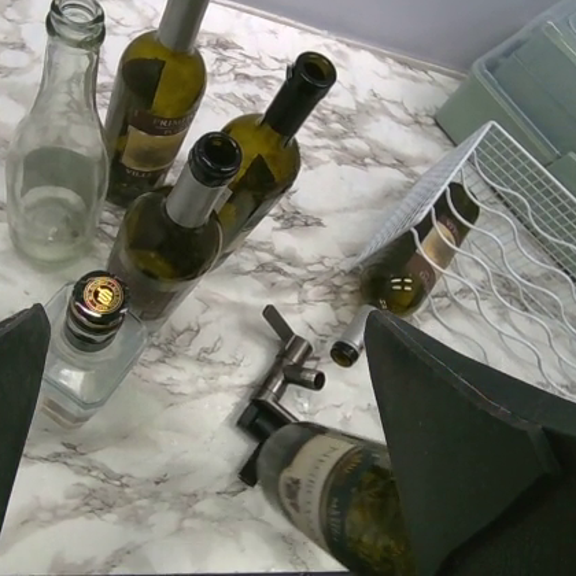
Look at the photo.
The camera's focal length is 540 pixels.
Going left to right through the image, is the olive-green wine bottle at (x=158, y=92) the first of the dark green wine bottle at (x=264, y=136) and the olive-green wine bottle at (x=158, y=92) you would count?
(a) yes
(b) no
-> a
If this photo were printed on thin paper and held up to a light, would the dark green wine bottle at (x=264, y=136) look to the left or right of the olive-green wine bottle at (x=158, y=92) when seen from the back?
(a) left
(b) right
-> a
